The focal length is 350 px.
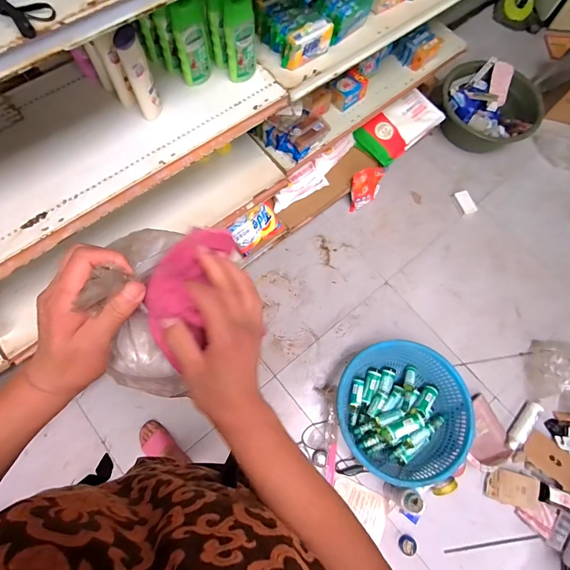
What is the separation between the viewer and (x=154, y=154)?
72.2 cm

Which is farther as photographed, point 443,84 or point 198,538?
point 443,84

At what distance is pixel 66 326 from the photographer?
0.859 ft

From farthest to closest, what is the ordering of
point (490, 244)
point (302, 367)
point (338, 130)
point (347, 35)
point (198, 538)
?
point (490, 244) > point (302, 367) > point (338, 130) > point (347, 35) > point (198, 538)

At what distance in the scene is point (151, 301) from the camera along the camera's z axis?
0.954 feet

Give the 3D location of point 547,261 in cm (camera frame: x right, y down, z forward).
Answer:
(106.7, -9.8, 143.6)

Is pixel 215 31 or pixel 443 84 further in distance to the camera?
pixel 443 84

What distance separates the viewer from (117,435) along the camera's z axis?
1174 mm

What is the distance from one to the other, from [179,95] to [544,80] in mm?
1679

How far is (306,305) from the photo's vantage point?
4.543 feet

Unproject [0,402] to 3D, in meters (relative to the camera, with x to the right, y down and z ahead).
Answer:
(-0.224, 0.092, 0.278)

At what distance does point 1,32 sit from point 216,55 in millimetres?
450

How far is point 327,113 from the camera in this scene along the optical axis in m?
1.147

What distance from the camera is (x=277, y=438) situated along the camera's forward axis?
1.043 feet

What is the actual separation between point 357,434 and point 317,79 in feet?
3.486

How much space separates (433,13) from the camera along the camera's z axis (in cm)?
94.9

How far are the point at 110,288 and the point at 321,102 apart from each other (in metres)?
1.028

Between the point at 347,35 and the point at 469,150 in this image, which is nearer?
the point at 347,35

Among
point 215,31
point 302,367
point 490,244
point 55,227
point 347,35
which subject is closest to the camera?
point 55,227

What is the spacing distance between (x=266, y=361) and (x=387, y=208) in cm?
82.2

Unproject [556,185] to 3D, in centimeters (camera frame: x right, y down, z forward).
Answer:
(118.8, -43.8, 154.7)

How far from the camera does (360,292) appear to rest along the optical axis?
1.403m

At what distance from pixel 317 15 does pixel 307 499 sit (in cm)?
92.9
